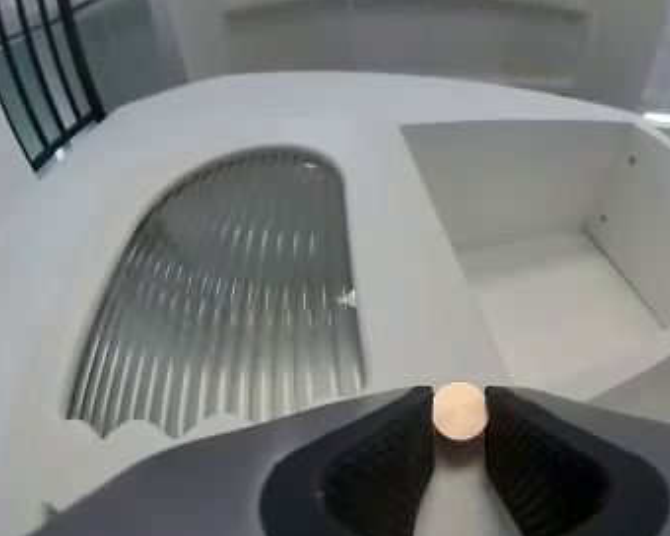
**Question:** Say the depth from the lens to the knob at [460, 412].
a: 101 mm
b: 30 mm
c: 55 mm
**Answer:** a: 101 mm

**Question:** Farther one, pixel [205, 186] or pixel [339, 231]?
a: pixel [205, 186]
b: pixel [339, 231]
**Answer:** a: pixel [205, 186]

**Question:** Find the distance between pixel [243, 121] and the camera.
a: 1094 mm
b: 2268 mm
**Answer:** a: 1094 mm

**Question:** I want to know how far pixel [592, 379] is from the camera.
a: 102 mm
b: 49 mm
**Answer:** a: 102 mm

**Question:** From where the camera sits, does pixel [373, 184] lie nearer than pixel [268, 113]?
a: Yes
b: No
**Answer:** a: Yes

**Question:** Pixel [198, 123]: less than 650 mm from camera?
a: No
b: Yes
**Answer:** a: No

